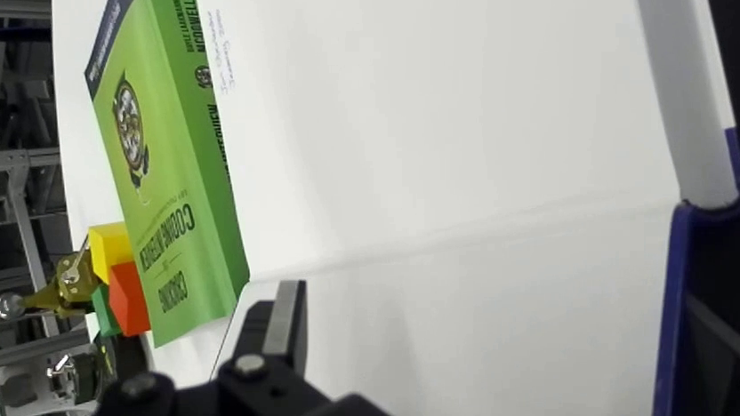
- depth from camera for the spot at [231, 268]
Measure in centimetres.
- 37.4 centimetres.
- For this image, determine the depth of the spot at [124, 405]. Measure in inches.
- 4.0 inches.
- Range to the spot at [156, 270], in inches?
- 18.2 inches.
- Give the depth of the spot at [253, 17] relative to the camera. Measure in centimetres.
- 32.0 centimetres.
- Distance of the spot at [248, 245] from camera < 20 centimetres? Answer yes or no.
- No.
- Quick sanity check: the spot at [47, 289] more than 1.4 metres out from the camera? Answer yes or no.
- No.
